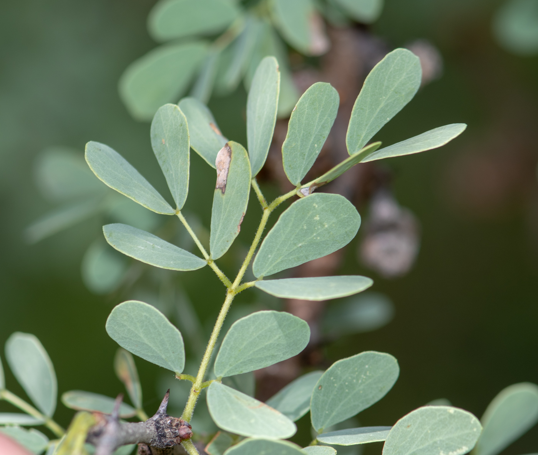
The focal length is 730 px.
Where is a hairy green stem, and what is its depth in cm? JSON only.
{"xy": [223, 315], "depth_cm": 8.5}
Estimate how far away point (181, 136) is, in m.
0.089
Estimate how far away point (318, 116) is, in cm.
8.8
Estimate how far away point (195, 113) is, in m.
0.098
